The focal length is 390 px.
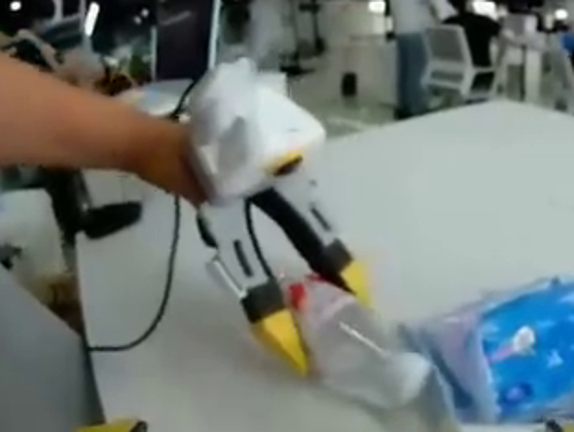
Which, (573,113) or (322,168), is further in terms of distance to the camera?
(573,113)

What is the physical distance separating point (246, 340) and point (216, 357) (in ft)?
0.097

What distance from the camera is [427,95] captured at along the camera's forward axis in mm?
3332

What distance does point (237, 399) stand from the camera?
0.861ft

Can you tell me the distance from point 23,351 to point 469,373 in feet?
1.079

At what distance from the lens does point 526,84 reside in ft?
9.870

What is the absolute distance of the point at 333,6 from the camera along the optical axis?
15.267ft

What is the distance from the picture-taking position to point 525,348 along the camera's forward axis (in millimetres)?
215

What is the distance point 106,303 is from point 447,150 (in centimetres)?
60.3

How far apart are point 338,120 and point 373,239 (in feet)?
12.223

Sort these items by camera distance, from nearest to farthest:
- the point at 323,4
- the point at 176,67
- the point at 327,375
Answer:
the point at 327,375
the point at 176,67
the point at 323,4

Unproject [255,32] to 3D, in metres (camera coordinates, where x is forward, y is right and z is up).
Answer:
(5.016, -0.497, 2.546)

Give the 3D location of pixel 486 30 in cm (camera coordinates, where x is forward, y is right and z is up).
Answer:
(241.1, 141.2, 143.1)

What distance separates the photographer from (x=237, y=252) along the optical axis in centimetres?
25.7

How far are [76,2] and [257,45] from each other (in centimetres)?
253.9

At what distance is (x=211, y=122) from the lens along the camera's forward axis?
0.220 metres

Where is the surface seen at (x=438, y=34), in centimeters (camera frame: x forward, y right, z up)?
(256.5, 107.8, 140.0)

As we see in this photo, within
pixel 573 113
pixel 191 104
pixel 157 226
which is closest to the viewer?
pixel 191 104

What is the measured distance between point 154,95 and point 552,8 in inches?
169.34

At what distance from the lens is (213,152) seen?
0.231 meters

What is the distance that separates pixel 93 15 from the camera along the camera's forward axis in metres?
3.745

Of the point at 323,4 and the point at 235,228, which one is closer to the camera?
the point at 235,228

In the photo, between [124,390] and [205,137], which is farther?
[124,390]
